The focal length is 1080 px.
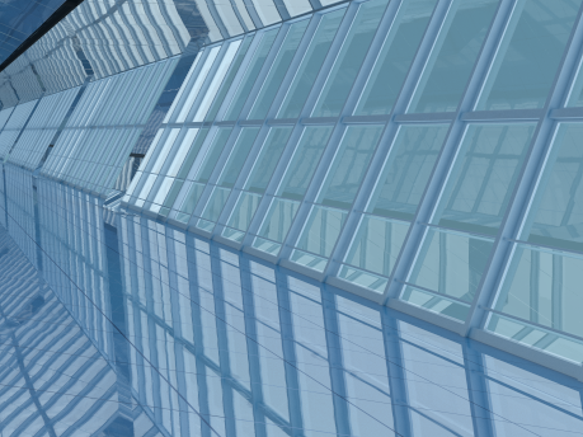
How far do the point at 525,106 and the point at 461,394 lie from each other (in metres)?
32.1

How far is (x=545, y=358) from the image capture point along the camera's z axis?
1008 centimetres

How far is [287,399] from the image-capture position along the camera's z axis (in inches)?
232

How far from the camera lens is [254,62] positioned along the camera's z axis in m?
41.0

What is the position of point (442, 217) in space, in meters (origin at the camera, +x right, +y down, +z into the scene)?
(4.62, -0.12, 35.36)

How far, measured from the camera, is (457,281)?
3580 centimetres

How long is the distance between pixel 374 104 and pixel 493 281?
24.2 meters

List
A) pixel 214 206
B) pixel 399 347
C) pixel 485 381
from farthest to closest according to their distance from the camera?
pixel 214 206 > pixel 399 347 > pixel 485 381

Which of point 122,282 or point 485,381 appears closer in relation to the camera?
point 485,381

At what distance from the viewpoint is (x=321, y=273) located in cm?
1535

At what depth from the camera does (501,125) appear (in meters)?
37.4

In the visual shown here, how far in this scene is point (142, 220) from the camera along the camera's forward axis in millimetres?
23256

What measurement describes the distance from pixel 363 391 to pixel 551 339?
33480mm

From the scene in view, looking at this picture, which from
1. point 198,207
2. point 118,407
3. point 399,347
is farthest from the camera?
point 198,207

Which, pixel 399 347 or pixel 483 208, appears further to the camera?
pixel 483 208

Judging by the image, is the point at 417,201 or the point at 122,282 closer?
the point at 122,282

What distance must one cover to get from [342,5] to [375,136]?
15048 mm

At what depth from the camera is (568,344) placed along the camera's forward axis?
130 feet

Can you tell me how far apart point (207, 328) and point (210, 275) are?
15.2 ft

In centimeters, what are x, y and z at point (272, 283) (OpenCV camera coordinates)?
(-22, 67, 1313)

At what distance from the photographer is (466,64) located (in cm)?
3735

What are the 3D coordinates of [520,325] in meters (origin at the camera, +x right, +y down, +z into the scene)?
(7.21, 3.07, 37.95)

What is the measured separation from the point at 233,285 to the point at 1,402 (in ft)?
24.2
